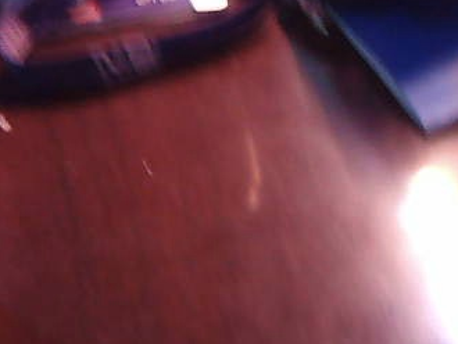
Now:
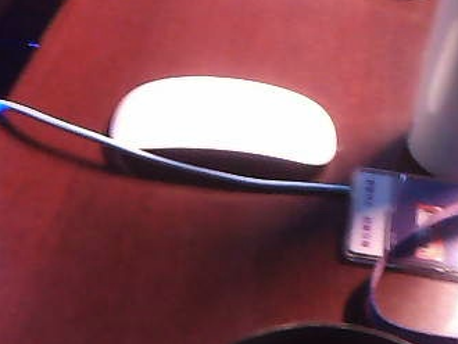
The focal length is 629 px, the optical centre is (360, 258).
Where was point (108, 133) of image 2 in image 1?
out of view
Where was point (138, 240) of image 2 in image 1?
out of view
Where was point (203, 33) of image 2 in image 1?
out of view
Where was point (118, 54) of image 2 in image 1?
out of view
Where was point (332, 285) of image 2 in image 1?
out of view
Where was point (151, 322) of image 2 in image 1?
out of view
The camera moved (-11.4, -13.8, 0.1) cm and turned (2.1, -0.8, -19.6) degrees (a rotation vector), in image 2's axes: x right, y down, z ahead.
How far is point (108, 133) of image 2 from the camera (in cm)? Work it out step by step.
In image 1: out of view, so can't triangulate
Depth ≈ 33.0 cm
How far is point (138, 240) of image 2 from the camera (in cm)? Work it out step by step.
In image 1: out of view, so can't triangulate
Depth ≈ 28.5 cm
